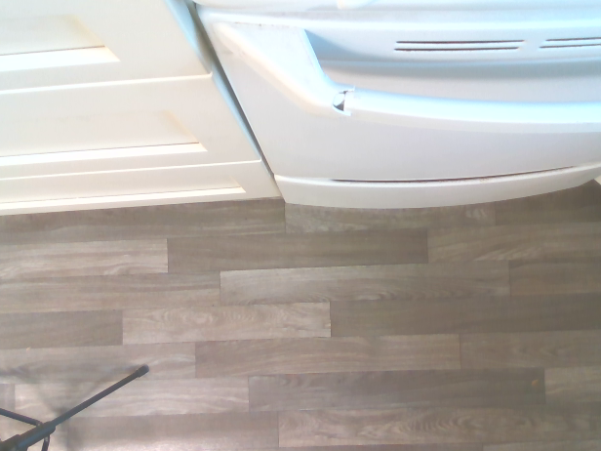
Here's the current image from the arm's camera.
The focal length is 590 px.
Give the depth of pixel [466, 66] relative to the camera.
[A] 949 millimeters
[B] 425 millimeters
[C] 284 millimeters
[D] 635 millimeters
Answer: B
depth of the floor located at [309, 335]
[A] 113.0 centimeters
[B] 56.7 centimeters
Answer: A
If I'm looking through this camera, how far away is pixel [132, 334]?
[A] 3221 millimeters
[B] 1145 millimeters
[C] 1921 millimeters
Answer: B
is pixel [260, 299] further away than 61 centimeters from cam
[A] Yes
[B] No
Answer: A
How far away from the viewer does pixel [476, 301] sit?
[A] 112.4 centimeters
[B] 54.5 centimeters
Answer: A
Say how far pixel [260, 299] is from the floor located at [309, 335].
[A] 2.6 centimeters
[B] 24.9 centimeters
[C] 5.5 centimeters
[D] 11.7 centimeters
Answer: D
